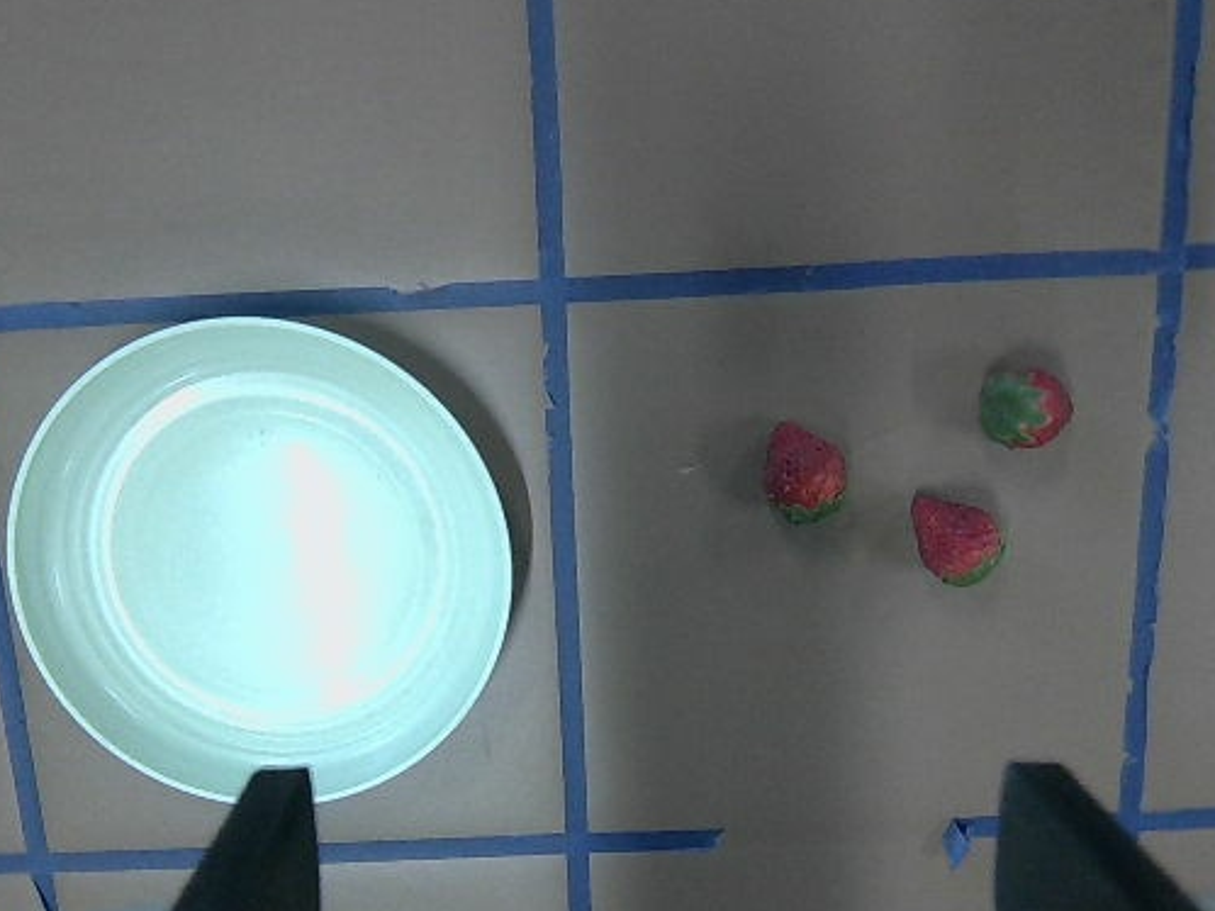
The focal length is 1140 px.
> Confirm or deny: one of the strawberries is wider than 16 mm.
yes
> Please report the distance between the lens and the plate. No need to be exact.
roughly 460 mm
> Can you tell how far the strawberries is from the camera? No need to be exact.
roughly 437 mm
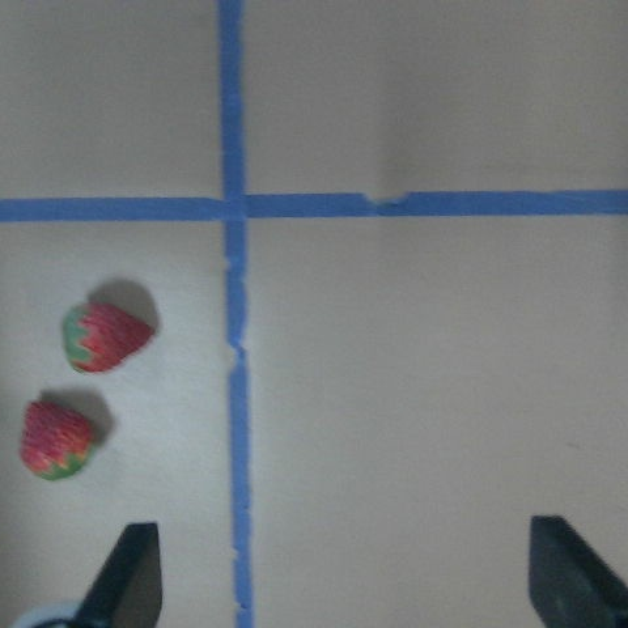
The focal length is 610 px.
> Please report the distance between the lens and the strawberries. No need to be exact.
roughly 249 mm
